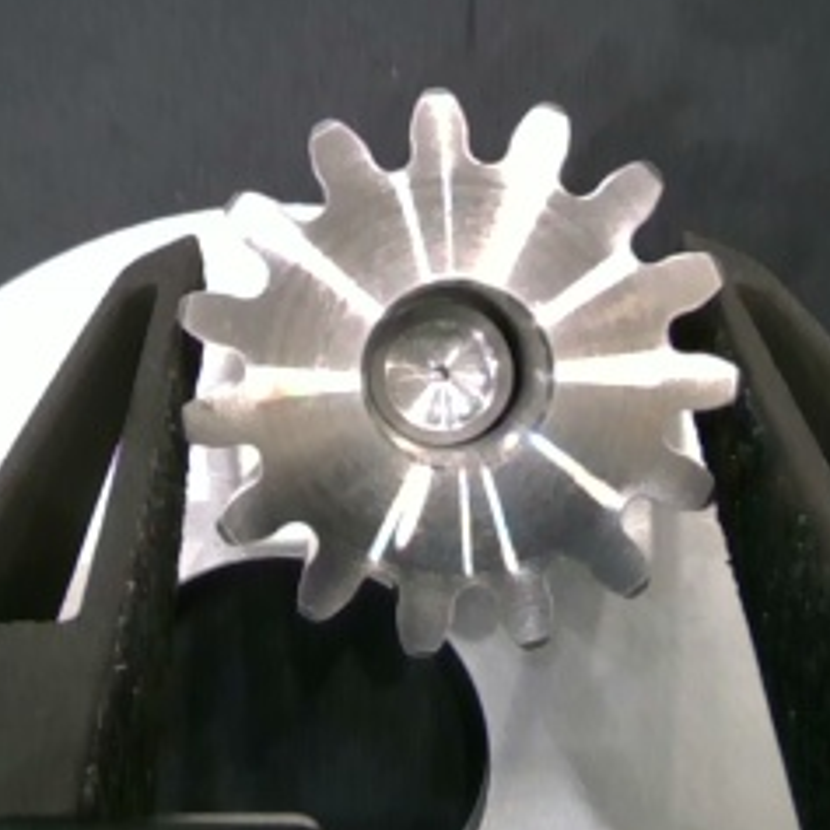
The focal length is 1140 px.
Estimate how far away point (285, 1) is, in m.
0.149
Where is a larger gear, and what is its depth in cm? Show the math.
Location: (460, 404)
Edges: (431, 92), (478, 588)
Size in pixels = √((478 − 431)² + (588 − 92)²) = 498 px
True size ≈ 4.3 cm
Depth = focal length × true size ÷ size in pixels = 1140 × 4.3 ÷ 498 = 9.8 cm
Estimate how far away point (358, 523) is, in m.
0.097
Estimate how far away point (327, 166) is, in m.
0.099
